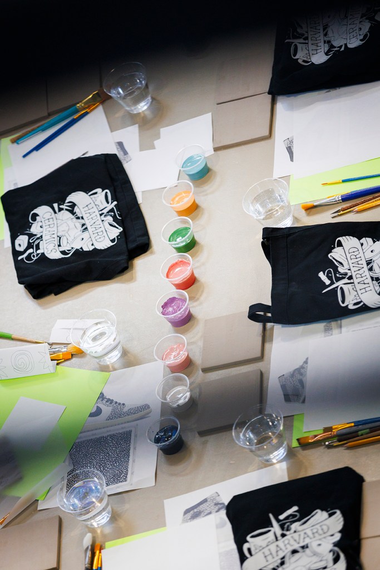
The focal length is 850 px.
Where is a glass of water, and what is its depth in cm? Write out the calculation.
Position in the image: (85, 497)
Opposite edges: (69, 471), (103, 524)
Size in the image = √((103 − 69)² + (524 − 471)²) = 63 px
Physical size ≈ 11.0 cm
Depth = focal length × physical size ÷ size in the image = 850 × 11.0 ÷ 63 = 148.4 cm
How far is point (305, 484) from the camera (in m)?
1.364
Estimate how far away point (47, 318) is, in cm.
184.2
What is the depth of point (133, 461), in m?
1.523
